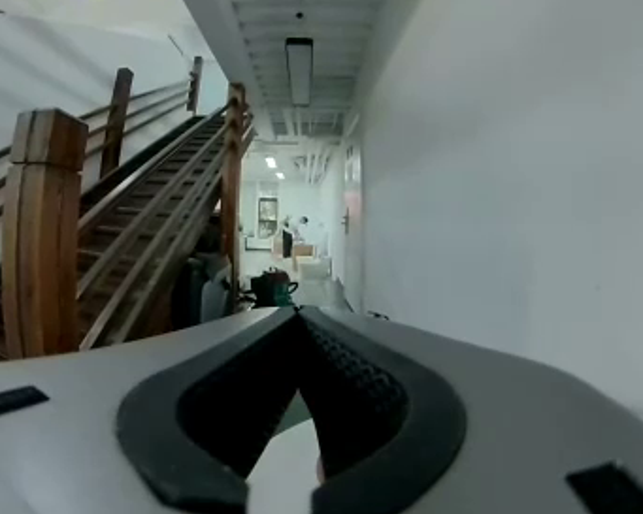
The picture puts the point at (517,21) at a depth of 0.48m.
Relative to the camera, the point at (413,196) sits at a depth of 1.41m.
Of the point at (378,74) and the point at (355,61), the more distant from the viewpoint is the point at (355,61).
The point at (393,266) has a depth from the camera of 1.81m.
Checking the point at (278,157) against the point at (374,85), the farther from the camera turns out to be the point at (278,157).
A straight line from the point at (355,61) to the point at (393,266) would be 1.97m long.
